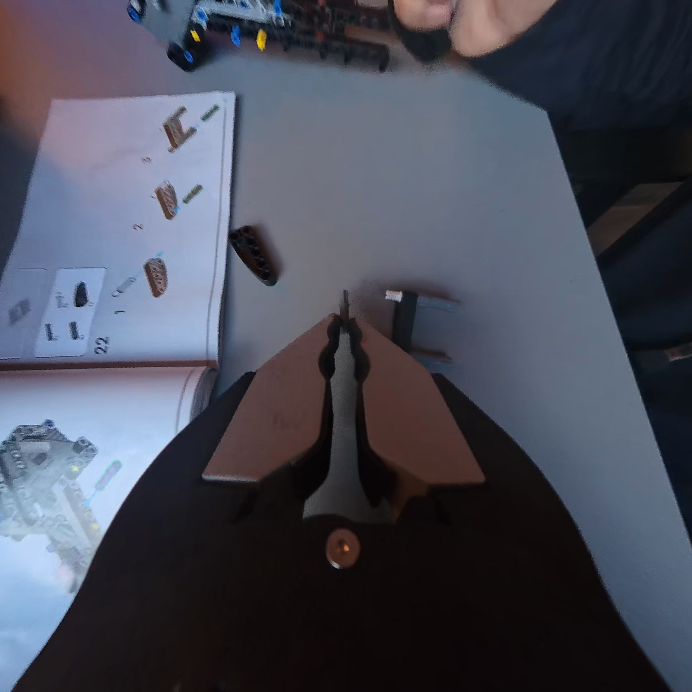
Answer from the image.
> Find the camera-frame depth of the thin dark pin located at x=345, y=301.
about 6.2 inches
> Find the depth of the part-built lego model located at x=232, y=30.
about 7.4 inches
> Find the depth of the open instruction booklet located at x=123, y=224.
about 7.1 inches
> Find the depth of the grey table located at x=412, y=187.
about 7.6 inches
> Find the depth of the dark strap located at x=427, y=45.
about 7.2 inches
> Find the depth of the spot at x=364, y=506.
about 5.7 inches
